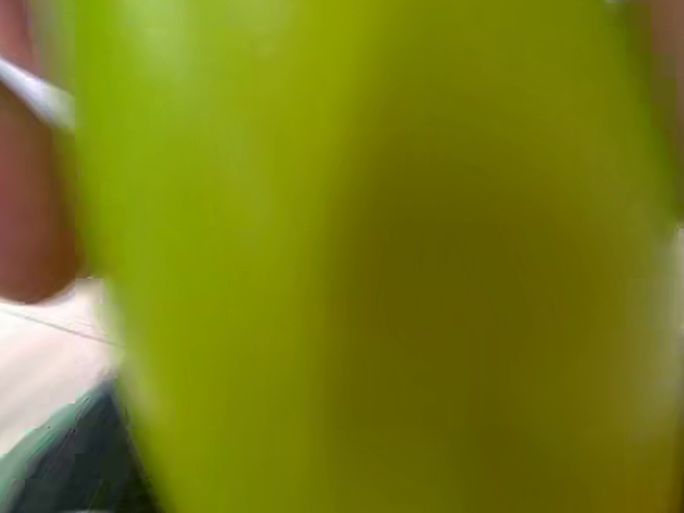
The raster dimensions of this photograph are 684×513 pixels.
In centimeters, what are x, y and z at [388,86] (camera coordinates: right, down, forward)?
(0.3, -1.3, 4.7)

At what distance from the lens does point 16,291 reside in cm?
6.2

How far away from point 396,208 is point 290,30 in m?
0.015

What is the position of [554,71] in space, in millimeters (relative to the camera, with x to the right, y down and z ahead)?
(17, -14, 50)

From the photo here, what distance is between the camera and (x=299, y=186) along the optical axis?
0.049 metres

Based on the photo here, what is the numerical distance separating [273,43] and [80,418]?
0.047m

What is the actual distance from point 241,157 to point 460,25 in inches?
0.75

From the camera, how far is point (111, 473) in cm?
6.3

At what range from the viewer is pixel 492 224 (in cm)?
5.0

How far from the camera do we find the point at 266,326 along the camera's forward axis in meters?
0.051

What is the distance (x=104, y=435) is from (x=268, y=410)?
24 millimetres

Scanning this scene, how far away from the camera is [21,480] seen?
61mm

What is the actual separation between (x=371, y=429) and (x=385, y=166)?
0.022 m

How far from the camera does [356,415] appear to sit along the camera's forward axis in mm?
53

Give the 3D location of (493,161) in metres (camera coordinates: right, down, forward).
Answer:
(0.012, -0.007, 0.049)

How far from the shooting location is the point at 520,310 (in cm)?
5.2

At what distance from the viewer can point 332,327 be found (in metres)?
0.051
